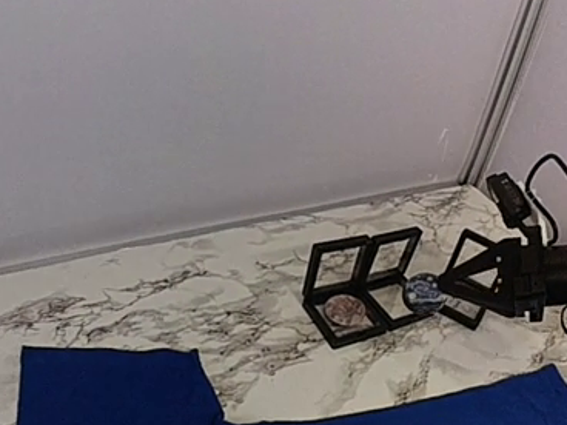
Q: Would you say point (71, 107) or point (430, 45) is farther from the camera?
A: I think point (430, 45).
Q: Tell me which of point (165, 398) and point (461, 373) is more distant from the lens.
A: The more distant is point (461, 373).
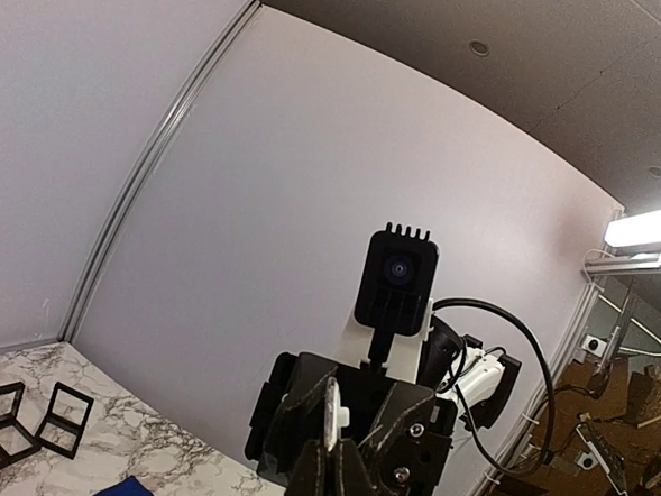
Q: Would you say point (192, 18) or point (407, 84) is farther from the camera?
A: I think point (407, 84).
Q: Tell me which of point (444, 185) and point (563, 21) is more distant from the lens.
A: The more distant is point (563, 21).
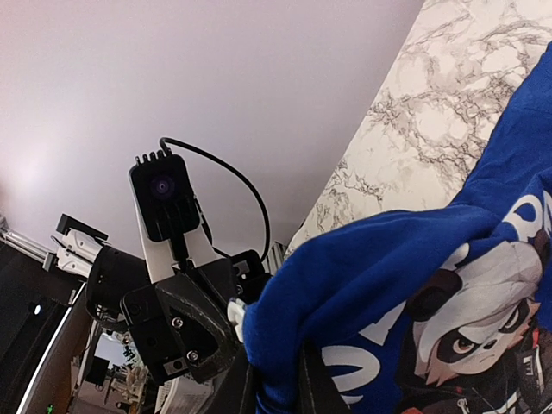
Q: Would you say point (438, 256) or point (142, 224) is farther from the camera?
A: I think point (142, 224).
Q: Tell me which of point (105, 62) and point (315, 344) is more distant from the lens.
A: The more distant is point (105, 62).
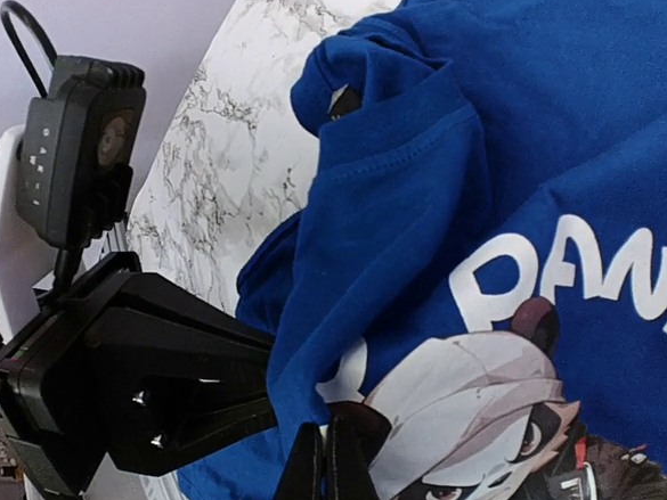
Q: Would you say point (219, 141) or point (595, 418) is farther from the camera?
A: I think point (219, 141).
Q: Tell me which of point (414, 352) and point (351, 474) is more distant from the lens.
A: The more distant is point (414, 352).
